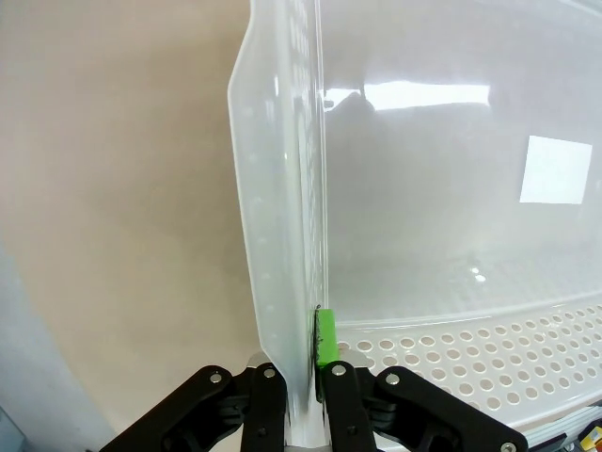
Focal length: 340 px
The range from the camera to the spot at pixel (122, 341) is 20.2 cm.
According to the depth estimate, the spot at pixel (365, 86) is 14.2 cm from the camera.
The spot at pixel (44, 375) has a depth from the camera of 23.4 cm.
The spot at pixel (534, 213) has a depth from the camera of 16.5 cm.
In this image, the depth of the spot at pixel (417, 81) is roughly 13.9 cm.
